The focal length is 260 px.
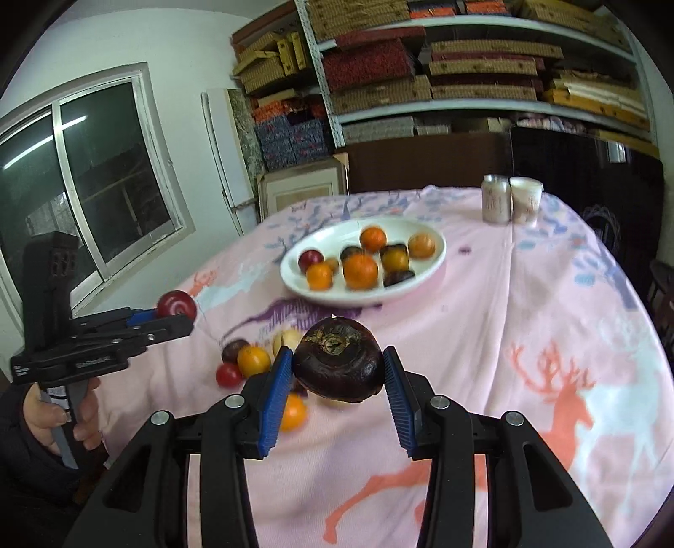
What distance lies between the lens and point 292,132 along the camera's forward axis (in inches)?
55.90

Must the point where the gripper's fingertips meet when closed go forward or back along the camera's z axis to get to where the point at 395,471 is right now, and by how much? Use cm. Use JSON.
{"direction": "forward", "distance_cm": 2.4}

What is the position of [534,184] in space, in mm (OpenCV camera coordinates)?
(385, -204, 374)

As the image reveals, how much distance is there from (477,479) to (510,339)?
147 millimetres

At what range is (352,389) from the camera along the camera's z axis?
10.8 centimetres

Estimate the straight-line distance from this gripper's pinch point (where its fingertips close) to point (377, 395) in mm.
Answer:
114

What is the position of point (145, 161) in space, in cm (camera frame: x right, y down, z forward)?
(-109.8, -71.2, 103.3)

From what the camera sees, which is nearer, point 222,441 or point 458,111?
point 222,441

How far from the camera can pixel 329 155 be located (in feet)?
4.65

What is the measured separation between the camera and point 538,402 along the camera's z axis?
0.16 metres

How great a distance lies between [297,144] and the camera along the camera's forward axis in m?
1.46

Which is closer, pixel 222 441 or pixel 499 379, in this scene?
pixel 222 441

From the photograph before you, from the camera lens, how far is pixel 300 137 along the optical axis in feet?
4.65

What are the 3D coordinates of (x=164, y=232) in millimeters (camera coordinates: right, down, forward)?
(-1005, -318, 1222)

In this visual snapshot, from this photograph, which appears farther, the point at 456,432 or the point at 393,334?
the point at 393,334

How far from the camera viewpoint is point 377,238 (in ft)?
1.35

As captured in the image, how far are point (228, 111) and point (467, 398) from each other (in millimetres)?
1835

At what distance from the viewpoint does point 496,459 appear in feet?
0.19

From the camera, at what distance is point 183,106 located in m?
1.04

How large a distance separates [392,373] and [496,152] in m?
1.27

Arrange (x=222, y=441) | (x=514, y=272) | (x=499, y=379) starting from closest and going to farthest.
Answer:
(x=222, y=441) → (x=499, y=379) → (x=514, y=272)

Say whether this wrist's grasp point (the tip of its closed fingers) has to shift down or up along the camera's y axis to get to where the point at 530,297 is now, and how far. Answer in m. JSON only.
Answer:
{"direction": "up", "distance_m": 0.024}

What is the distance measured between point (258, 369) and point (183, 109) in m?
1.61

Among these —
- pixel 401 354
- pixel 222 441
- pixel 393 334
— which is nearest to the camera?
pixel 222 441

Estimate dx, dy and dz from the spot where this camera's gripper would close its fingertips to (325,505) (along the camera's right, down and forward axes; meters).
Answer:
(-0.011, 0.121, 0.009)

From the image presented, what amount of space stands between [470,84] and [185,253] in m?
1.72

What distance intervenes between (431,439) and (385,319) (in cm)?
23.7
